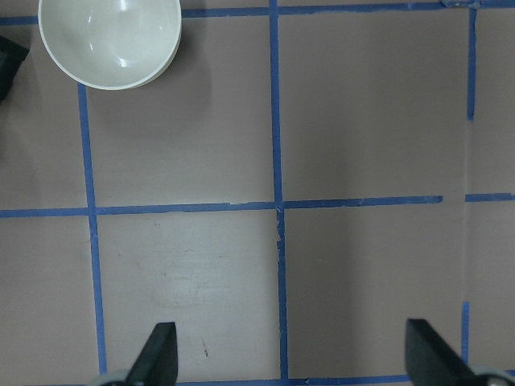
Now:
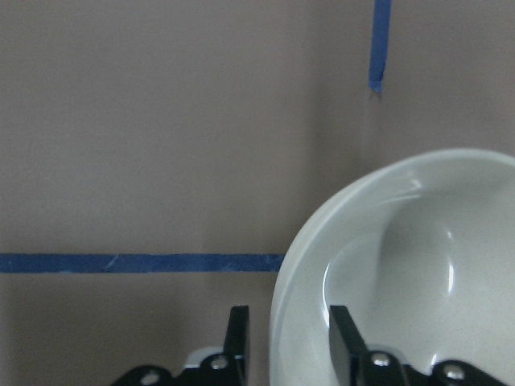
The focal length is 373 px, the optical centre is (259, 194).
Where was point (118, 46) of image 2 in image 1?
[330, 63]
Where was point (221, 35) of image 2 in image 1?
[379, 51]
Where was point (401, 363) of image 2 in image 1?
on the gripper
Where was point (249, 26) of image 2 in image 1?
[393, 45]
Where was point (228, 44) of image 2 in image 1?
[383, 55]
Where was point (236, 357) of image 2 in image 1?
on the gripper
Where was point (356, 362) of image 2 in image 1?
on the gripper
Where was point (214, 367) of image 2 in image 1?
on the gripper
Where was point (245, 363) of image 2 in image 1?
on the gripper
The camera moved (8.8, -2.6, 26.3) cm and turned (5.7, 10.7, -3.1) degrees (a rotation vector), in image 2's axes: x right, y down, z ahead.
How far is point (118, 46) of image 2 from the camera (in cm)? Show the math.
In image 1: (330, 63)
Lens distortion: small
Corrected for the turn = (330, 63) rotated by (-5.7, -10.7, 3.1) degrees = (264, 107)
Parallax in x = 264 - 118 = 146 px
Pixels from centre = 264 - 259 = 5 px
Depth = (focal length * move right - pixels from centre * move ahead) / parallax = (373 * 8.8 - 5 * 26.3) / 146 = (3282.4 - 131.5) / 146 = 3150.9 / 146 = 21.6 cm
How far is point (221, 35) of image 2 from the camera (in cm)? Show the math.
In image 1: (379, 51)
Lens distortion: small
Corrected for the turn = (379, 51) rotated by (-5.7, -10.7, 3.1) degrees = (309, 101)
Parallax in x = 309 - 221 = 88 px
Pixels from centre = 309 - 259 = 50 px
Depth = (focal length * move right - pixels from centre * move ahead) / parallax = (373 * 8.8 - 50 * 26.3) / 88 = (3282.4 - 1315) / 88 = 1967.4 / 88 = 22.4 cm
